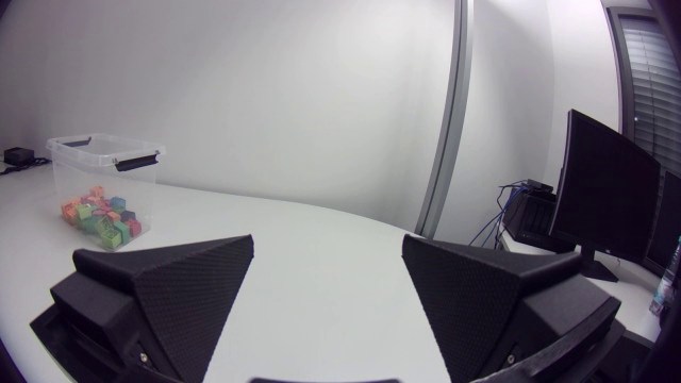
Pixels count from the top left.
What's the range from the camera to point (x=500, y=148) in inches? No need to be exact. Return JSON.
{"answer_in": 41}
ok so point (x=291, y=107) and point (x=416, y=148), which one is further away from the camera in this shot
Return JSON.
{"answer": "point (x=416, y=148)"}
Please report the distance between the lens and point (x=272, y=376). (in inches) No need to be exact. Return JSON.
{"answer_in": 7}
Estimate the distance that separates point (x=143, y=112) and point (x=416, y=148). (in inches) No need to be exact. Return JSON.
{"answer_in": 40}
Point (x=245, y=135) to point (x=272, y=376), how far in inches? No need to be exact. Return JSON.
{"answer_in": 27}
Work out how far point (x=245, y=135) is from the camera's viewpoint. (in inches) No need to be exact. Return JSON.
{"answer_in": 29}
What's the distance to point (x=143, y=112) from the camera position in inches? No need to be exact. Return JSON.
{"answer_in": 24}
